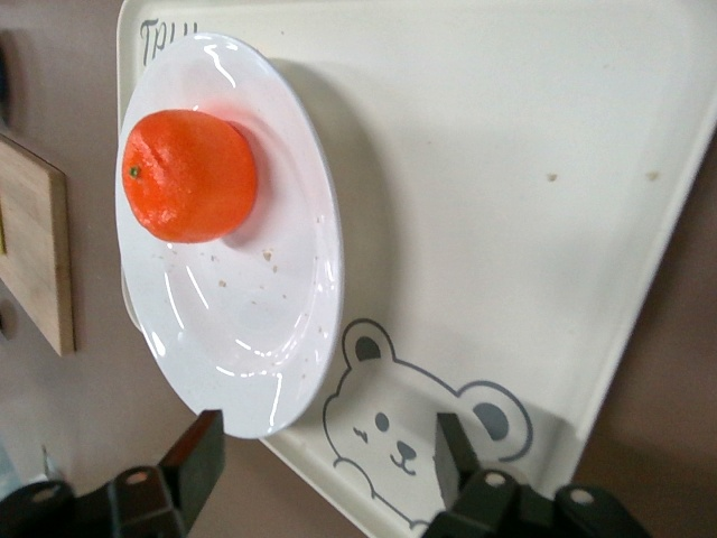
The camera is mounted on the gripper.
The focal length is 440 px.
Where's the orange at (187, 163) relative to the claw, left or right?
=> Left
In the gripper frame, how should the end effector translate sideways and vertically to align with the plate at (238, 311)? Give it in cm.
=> Left 6.6 cm and up 2.1 cm
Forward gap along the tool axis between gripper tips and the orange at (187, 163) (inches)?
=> 2.3 in
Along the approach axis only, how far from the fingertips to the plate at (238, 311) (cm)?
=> 11.4 cm
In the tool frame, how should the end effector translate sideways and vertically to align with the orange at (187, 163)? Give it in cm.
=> Left 7.2 cm and up 10.6 cm
